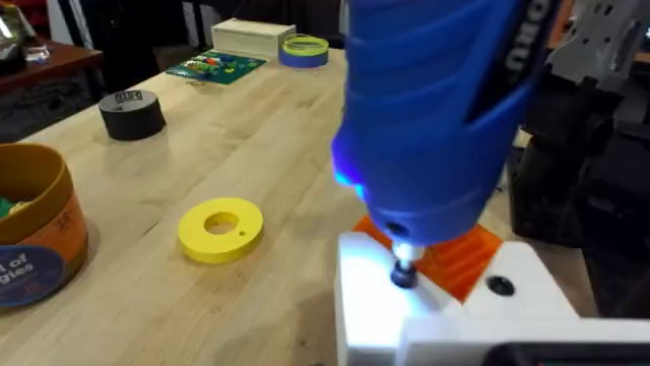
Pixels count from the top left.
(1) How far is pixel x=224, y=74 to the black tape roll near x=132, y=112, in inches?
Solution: 11.3
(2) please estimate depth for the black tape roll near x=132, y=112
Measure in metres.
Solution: 0.552
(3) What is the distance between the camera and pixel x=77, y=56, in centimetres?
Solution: 141.8
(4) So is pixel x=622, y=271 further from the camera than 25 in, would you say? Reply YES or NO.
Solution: YES.
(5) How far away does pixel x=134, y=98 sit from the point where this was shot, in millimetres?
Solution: 596
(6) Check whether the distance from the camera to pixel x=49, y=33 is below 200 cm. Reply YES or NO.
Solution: NO.
